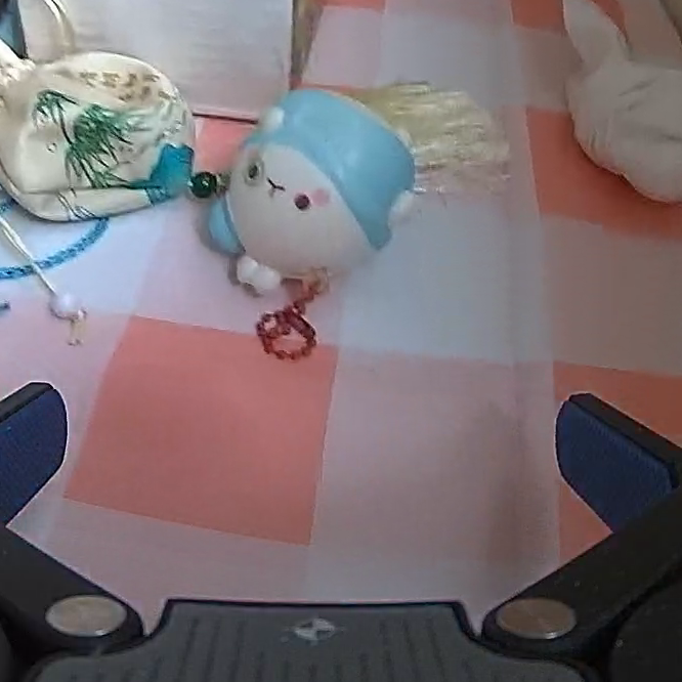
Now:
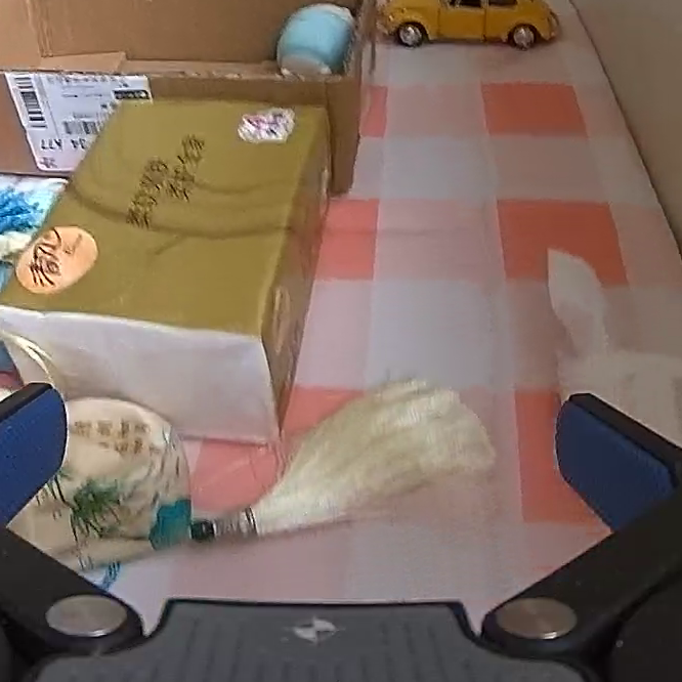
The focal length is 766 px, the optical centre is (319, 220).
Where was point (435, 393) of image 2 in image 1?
[448, 93]
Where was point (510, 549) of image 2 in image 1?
[525, 234]
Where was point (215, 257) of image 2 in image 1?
out of view
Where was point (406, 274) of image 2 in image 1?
[416, 10]
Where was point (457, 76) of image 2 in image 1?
out of view
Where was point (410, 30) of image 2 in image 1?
out of view
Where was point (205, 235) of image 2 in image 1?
out of view
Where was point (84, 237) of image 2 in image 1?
out of view
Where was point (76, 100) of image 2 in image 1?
out of view
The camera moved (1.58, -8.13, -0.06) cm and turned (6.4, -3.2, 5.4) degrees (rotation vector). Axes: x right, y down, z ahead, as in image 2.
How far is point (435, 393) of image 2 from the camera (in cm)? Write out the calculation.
Same point in image 1: (448, 93)
Lens distortion: small
With the camera's turn undone = (448, 93) rotated by (-6.4, 3.2, -5.4) degrees = (482, 165)
Disparity in y = 165 − 393 = -228 px
Pixels from centre = 165 − 220 = -55 px
Depth = (focal length × move down − pixels from centre × move ahead) ÷ disparity = (766 × (-8.13) − (-55) × (-0.06)) ÷ (-228) = (-6227.58 − 3.3) ÷ (-228) = -6230.88 ÷ (-228) = 27.3 cm
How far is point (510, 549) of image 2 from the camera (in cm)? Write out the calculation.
Same point in image 1: (525, 234)
Lens distortion: too large to triangulate
Depth by eye ≈ 22.1 cm
